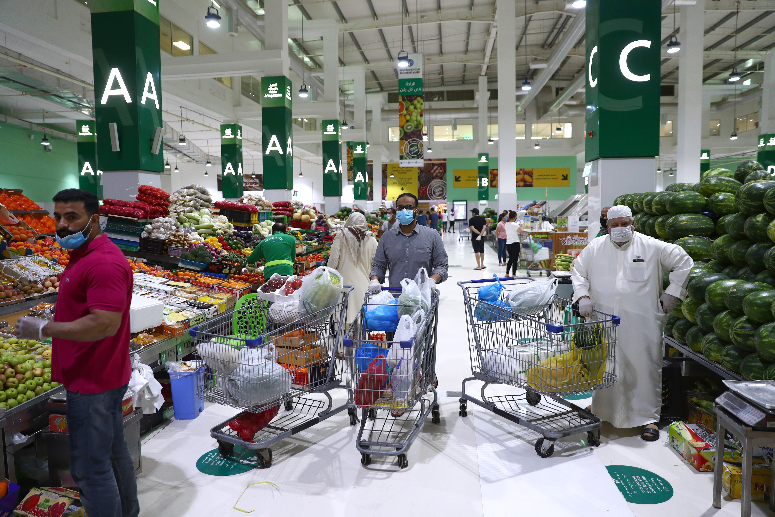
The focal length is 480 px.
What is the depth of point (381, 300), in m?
3.426
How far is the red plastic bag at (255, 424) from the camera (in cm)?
324.6
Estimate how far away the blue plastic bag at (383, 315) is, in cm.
328.5
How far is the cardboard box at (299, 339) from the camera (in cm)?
321.3
